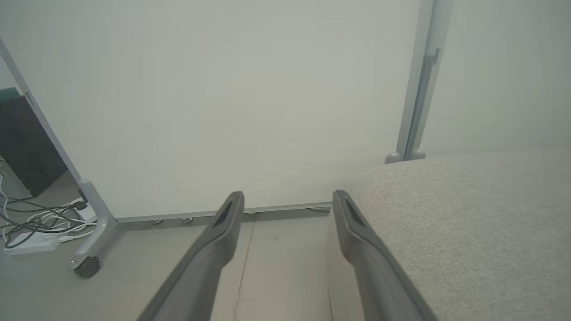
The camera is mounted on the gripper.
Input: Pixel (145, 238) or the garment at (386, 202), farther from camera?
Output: garment not found
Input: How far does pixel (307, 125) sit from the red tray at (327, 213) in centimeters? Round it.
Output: no red tray in view
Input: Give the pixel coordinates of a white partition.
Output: (222, 88)
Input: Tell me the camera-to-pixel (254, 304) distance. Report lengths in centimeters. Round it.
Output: 54cm
